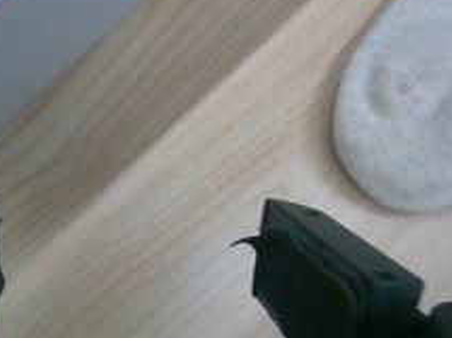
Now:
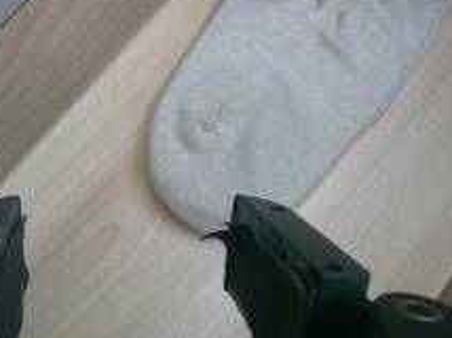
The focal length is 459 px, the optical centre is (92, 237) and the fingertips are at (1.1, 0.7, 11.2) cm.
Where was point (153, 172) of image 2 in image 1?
[338, 132]
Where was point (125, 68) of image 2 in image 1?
[313, 19]
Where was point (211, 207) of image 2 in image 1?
[402, 176]
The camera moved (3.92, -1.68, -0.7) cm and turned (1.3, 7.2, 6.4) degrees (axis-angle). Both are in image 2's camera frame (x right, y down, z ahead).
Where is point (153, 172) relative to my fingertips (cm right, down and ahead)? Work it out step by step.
Match in image 1: (338, 132)
Lens distortion: small
Corrected for the turn = (338, 132) rotated by (-1.3, -7.2, -6.4) degrees = (256, 126)
Disparity in x = 256 − 153 = 103 px
Pixels from centre = 256 − 92 = 164 px
Depth = (focal length × move right − pixels from centre × move ahead) / disparity = (459 × 3.92 − 164 × (-0.7)) / 103 = (1799.28 − (-114.8)) / 103 = 1914.08 / 103 = 18.6 cm
Right of the camera = (x − centre x) × depth / focal length = (153 − 92) × 18.6 / 459 = 2.5 cm
Down from the camera = (y − centre y) × depth / focal length = (172 − 237) × 18.6 / 459 = -2.6 cm
Offset = (right, down, depth) − fingertips = (2.5, -2.6, 18.6) − (1.1, 0.7, 11.2) = (1.4, -3.3, 7.4) cm
Is that point where the fingertips would close? no
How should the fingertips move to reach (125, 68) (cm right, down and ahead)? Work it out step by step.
Match in image 1: (313, 19)
Lens distortion: small
Corrected for the turn = (313, 19) rotated by (-1.3, -7.2, -6.4) degrees = (221, 23)
Disparity in x = 221 − 125 = 96 px
Pixels from centre = 221 − 92 = 129 px
Depth = (focal length × move right − pixels from centre × move ahead) / disparity = (459 × 3.92 − 129 × (-0.7)) / 96 = (1799.28 − (-90.3)) / 96 = 1889.58 / 96 = 19.7 cm
Right of the camera = (x − centre x) × depth / focal length = (125 − 92) × 19.7 / 459 = 1.4 cm
Down from the camera = (y − centre y) × depth / focal length = (68 − 237) × 19.7 / 459 = -7.3 cm
Offset = (right, down, depth) − fingertips = (1.4, -7.3, 19.7) − (1.1, 0.7, 11.2) = (0.3, -8.0, 8.5) cm
Is that point where the fingertips would close? no
